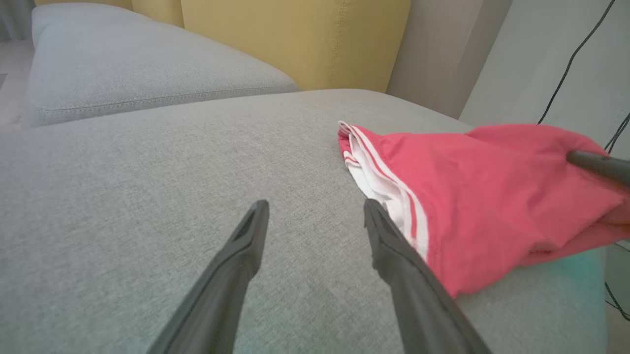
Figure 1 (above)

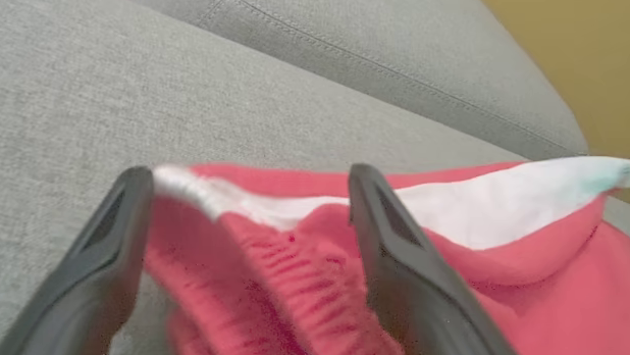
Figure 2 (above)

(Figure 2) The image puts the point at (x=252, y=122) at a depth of twenty-one centimetres.
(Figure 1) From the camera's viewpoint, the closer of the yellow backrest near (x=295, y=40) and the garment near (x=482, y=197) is the garment.
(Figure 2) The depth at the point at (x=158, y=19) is twenty-five centimetres.
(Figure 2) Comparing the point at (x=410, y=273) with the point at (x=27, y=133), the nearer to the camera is the point at (x=410, y=273).
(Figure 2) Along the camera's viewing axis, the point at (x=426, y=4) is fifty-nine centimetres out.
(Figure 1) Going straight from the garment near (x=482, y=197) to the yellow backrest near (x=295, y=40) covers sixty-nine centimetres.
